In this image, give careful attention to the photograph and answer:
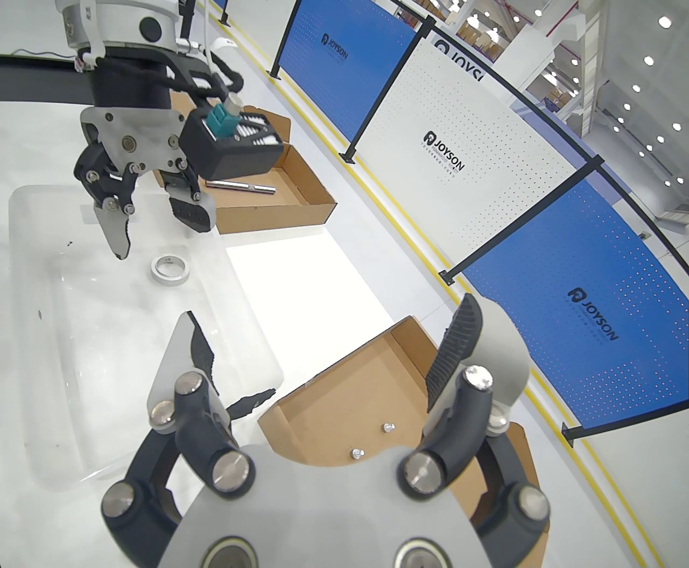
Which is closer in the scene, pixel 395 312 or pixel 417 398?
pixel 417 398

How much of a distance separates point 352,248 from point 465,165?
0.926 meters

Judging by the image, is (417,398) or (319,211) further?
(319,211)

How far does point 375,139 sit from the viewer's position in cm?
198.5

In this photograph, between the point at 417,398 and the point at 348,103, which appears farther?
the point at 348,103

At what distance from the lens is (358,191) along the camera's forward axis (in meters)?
2.048

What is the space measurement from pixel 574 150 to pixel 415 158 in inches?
36.06

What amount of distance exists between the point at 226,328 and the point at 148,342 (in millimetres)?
91

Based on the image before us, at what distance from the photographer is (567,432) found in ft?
5.159

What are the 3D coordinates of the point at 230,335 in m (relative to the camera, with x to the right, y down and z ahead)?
(-0.148, 0.078, 0.359)

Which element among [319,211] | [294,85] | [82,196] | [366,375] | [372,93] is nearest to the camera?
[82,196]

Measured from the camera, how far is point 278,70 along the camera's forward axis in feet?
7.479

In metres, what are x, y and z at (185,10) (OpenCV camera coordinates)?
(-0.394, -0.702, 0.608)

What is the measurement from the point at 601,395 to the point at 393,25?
2.670 m

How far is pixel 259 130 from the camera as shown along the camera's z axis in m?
0.180

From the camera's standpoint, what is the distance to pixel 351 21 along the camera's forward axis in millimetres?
1772

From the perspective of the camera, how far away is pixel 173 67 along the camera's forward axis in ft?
0.534

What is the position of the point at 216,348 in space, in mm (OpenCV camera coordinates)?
(-159, 91, 340)

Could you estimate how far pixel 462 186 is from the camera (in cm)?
169.9

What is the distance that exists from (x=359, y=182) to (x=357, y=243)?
650mm

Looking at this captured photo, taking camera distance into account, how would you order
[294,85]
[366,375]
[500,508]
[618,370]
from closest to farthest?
[500,508] → [366,375] → [618,370] → [294,85]

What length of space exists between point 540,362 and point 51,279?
2.182 m

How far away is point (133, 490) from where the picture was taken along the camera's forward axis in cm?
6.1
